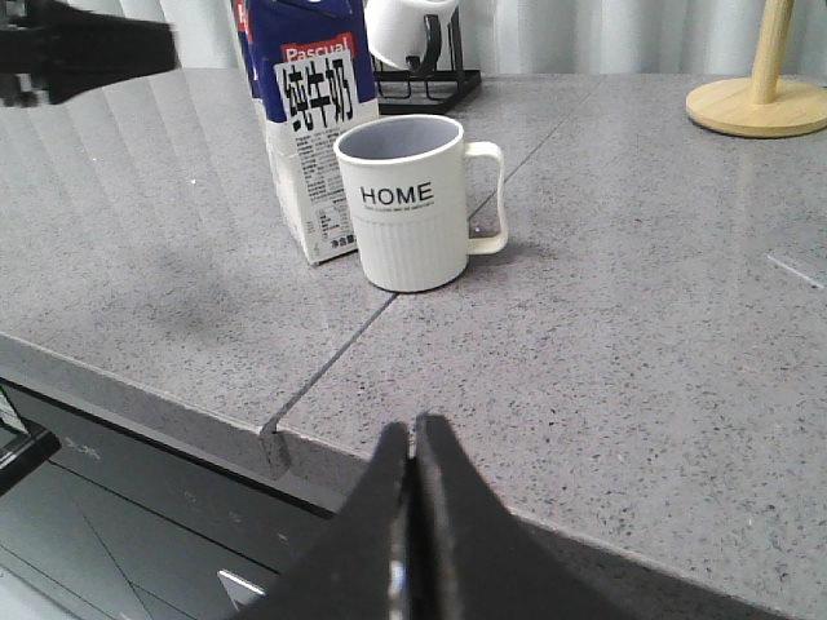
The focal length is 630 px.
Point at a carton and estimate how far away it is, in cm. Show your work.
Location: (308, 70)
Edges: (266, 133), (378, 115)
Span in pixels = √((378 − 266)² + (133 − 115)²) = 113 px
True span ≈ 7.6 cm
Depth = focal length × true span / span in pixels = 630 × 7.6 / 113 = 42.4 cm
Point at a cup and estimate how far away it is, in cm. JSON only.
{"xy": [401, 162], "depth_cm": 36.5}
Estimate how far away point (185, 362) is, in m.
0.400
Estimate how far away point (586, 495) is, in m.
0.278
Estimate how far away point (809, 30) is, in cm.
67.3
